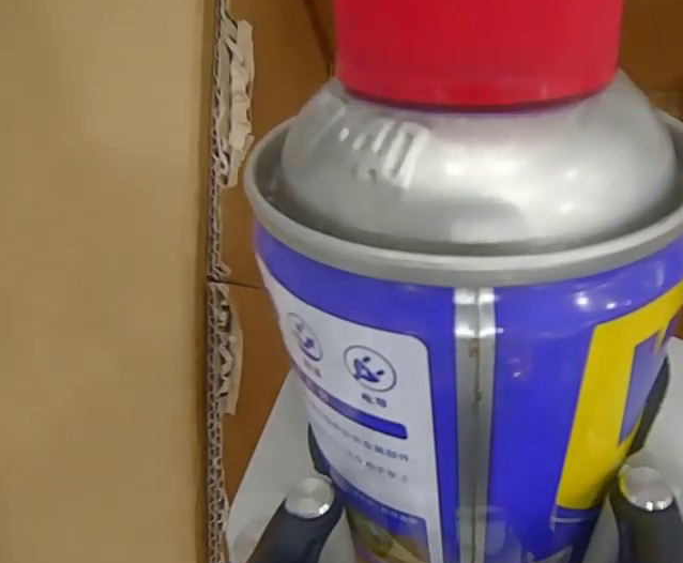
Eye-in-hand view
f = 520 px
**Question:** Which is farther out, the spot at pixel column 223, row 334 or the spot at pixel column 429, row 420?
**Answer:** I'd go with the spot at pixel column 223, row 334.

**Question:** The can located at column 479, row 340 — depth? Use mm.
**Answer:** Its depth is about 55 mm.

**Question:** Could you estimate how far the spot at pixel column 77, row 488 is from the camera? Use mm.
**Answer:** Maybe 176 mm.

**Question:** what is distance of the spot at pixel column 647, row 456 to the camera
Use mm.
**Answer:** I'd estimate 76 mm.

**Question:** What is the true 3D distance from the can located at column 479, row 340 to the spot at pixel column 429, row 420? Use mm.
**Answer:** Around 15 mm.

